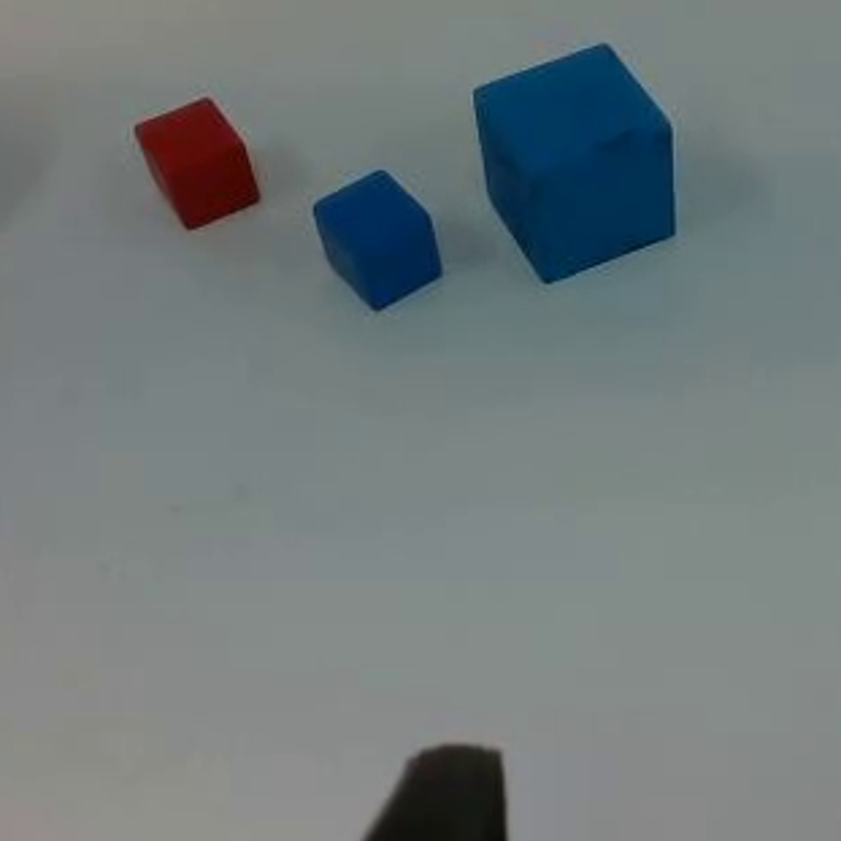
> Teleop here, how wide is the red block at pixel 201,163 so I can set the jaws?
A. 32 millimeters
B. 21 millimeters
A
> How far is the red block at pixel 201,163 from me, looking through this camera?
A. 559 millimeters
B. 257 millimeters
A
